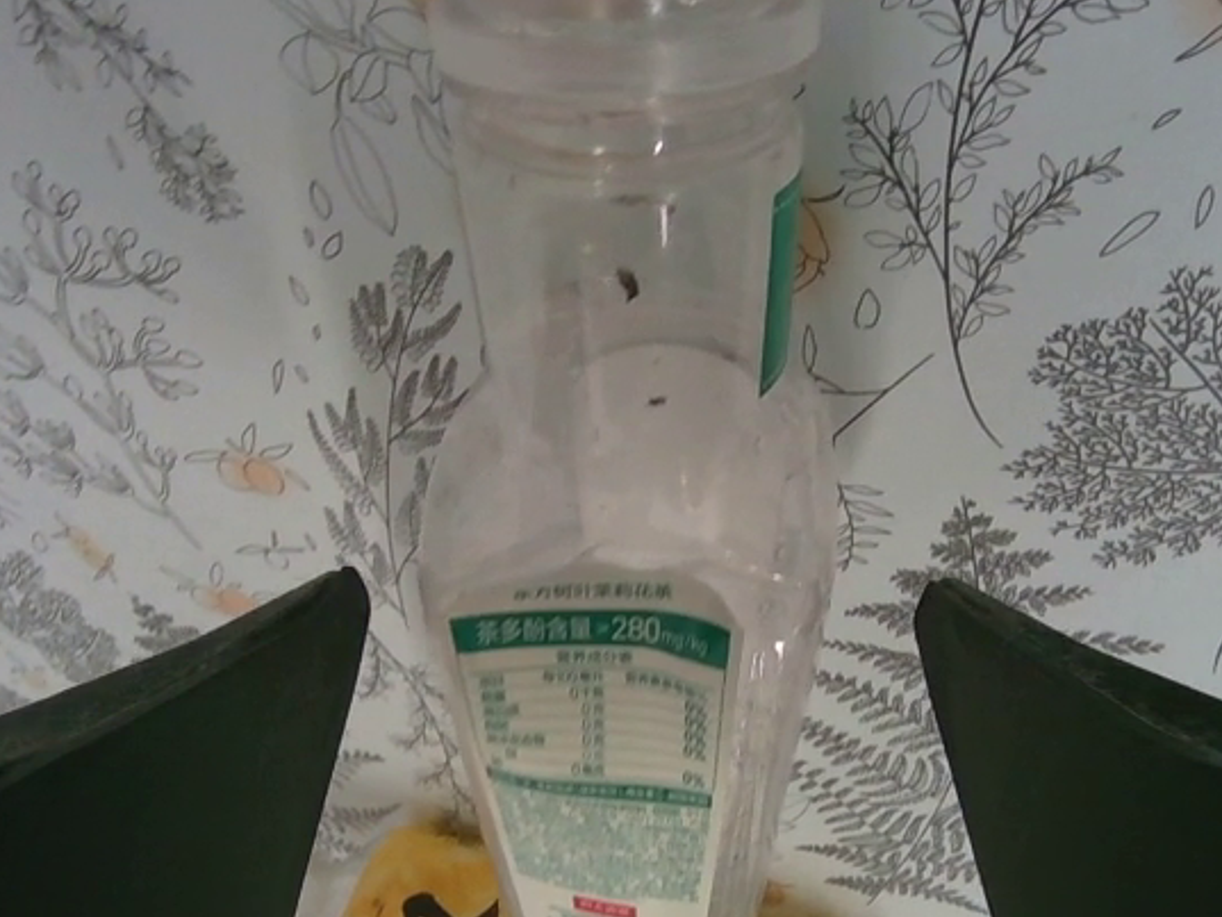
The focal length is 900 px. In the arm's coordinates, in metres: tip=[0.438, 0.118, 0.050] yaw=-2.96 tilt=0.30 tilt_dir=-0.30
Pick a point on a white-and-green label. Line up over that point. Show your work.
White-and-green label: pixel (588, 799)
Where the gripper would land: (637, 591)
Offset right in the picture ≈ -0.001 m
Offset up in the picture ≈ -0.024 m
Picture right, in the arm's axes = (cos(yaw), sin(yaw)) = (cos(-2.96), sin(-2.96)) = (-0.984, -0.181)
Picture up, in the arm's axes = (-sin(yaw), cos(yaw)) = (0.181, -0.984)
Move = offset right * picture right + offset up * picture up = -0.001 * (-0.984, -0.181) + (-0.024) * (0.181, -0.984) = (-0.003, 0.024) m
Target = tip + move = (0.438, 0.118) + (-0.003, 0.024) = (0.435, 0.142) m
Length of the move = sqrt((-0.003)^2 + 0.024^2) = 0.024 m
Lined up before moving (within 0.02 m)? 0.024 >= 0.02, so no
